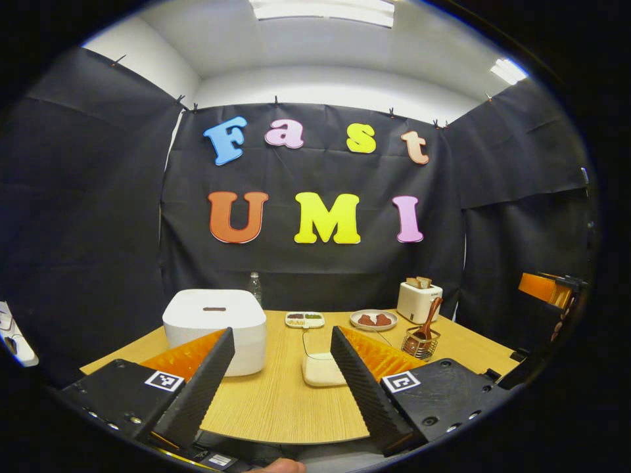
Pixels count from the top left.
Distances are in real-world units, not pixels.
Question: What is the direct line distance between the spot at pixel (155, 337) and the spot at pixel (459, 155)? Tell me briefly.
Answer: approx 185.9 centimetres

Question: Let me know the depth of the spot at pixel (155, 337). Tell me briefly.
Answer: Looks like 42.3 centimetres.

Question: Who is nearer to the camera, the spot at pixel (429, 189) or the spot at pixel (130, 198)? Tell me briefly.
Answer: The spot at pixel (130, 198), it seems.

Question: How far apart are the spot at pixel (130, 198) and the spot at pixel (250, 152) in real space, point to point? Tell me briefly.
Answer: Best guess: 71.5 centimetres.

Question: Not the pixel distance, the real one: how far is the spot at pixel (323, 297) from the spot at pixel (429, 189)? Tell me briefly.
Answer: approx 90.4 centimetres

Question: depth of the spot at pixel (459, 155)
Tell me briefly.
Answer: Maybe 106.3 centimetres.

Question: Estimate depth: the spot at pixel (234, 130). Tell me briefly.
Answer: Maybe 106.1 centimetres.

